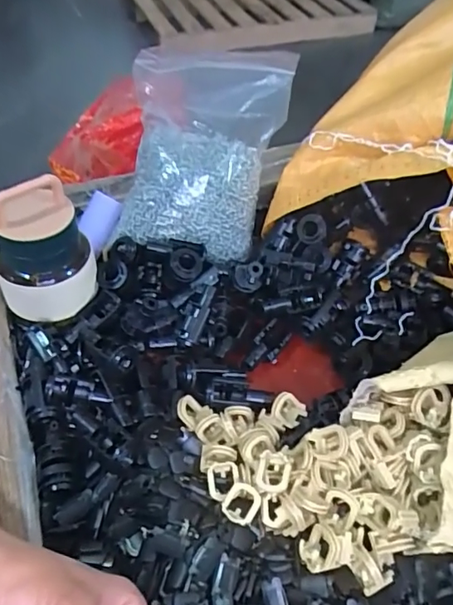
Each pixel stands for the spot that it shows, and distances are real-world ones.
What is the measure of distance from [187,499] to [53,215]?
229 millimetres

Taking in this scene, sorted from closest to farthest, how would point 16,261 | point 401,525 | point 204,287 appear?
point 401,525 < point 16,261 < point 204,287

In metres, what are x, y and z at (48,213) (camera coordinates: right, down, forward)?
(-0.136, -0.068, 0.386)

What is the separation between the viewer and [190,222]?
1.499ft

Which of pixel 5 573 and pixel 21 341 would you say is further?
pixel 21 341

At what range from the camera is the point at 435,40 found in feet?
1.575

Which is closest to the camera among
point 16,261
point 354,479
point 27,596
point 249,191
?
point 27,596

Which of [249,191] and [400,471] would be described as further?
[249,191]

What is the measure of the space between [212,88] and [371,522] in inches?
15.60

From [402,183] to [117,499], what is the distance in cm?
37.3

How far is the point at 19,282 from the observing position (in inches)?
15.45

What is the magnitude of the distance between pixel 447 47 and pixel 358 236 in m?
0.189

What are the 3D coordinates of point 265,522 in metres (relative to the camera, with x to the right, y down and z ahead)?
(0.026, 0.145, 0.335)

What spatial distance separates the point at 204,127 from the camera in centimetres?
48.1

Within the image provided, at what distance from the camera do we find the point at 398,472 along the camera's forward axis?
1.086 feet

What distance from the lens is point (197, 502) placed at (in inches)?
13.42

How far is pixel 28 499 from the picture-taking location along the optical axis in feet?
1.091

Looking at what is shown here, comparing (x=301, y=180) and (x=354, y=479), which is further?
(x=301, y=180)

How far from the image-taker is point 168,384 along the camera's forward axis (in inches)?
15.33

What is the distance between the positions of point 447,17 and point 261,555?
496mm

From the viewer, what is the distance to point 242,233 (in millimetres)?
489

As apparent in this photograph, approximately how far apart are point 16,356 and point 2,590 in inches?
8.24

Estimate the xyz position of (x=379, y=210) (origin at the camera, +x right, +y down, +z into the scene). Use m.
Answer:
(0.146, -0.087, 0.481)
